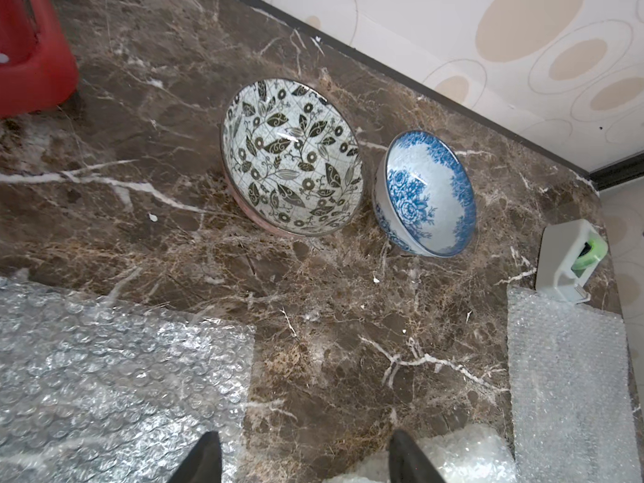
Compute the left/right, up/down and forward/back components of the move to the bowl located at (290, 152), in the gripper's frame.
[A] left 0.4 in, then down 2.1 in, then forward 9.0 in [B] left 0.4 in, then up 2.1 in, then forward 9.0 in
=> B
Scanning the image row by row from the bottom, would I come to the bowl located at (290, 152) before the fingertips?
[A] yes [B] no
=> B
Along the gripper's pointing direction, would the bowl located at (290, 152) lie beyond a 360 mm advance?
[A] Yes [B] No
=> B
